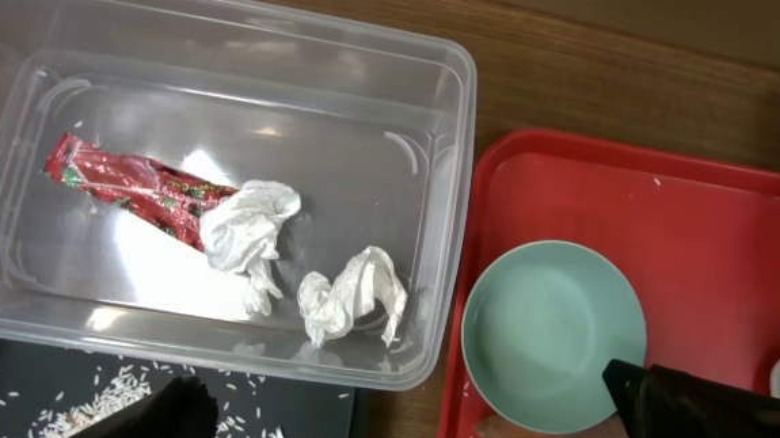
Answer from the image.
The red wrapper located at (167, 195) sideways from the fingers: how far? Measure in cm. 17 cm left, more or less.
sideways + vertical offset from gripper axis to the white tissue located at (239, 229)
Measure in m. Shift 0.12 m left and 0.04 m down.
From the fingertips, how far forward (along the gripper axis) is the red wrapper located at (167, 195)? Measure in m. About 0.21 m along the axis.
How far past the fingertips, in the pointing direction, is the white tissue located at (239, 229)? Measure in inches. Around 7 in forward.
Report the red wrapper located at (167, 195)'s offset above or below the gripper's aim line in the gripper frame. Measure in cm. It's 3 cm down in the gripper's frame.
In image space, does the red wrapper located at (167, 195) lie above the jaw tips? Yes.
